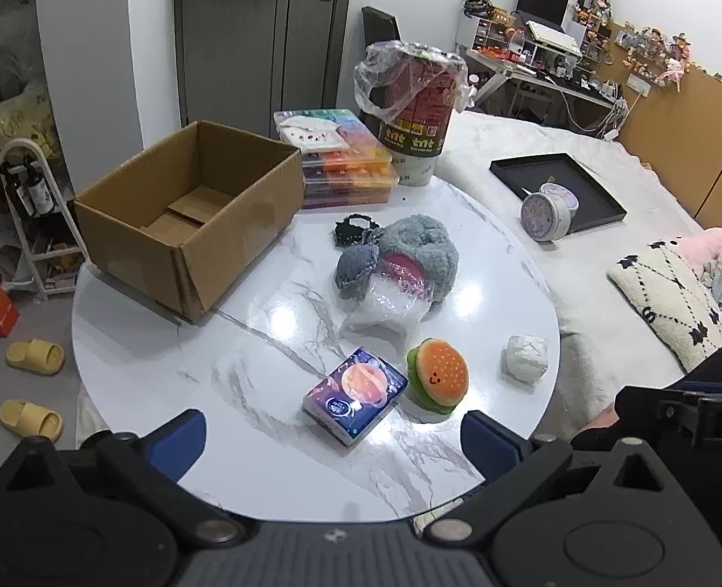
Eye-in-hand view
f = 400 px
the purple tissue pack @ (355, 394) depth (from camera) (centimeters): 31.2
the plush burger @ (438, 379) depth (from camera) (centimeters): 32.2
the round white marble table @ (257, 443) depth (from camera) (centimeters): 29.3
